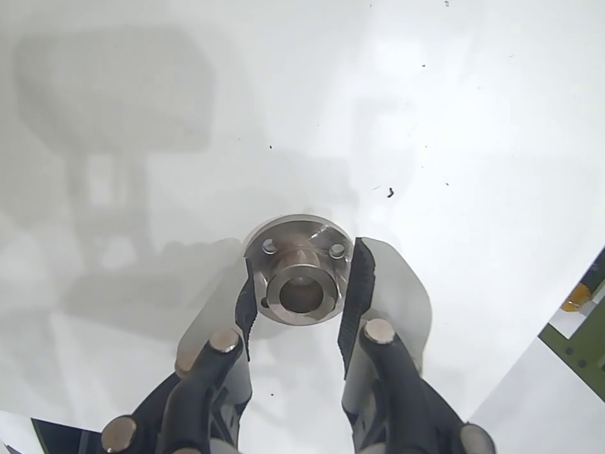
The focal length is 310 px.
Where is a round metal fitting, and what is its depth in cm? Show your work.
Location: (300, 255)
Edge pixels: (290, 324), (302, 215)
Apparent size = sqrt((302 - 290)^2 + (324 - 215)^2) = 110 px
True size: about 4.7 cm
Depth = focal length * true size / apparent size = 310 * 4.7 / 110 = 13.2 cm
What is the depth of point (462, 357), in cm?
17.8
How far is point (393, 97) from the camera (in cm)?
11.4
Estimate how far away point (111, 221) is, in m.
0.134
